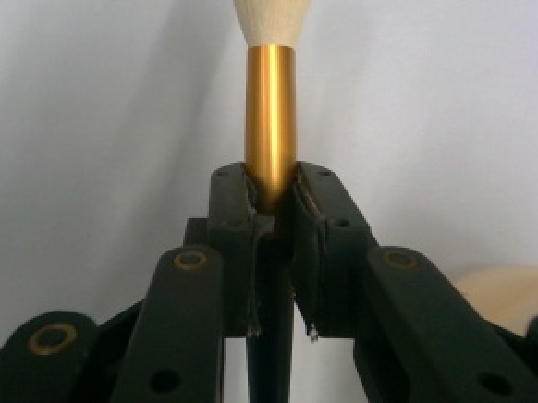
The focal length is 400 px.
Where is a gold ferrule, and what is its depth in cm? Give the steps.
Location: (270, 139)
Opposite edges: (270, 45), (270, 213)
Size in the image = 213 - 45 = 168 px
Real size ≈ 4.0 cm
Depth = focal length · real size / size in the image = 400 · 4.0 / 168 = 9.5 cm
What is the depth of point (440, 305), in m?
0.059
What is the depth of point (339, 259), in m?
0.073
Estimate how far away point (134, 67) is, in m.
0.156
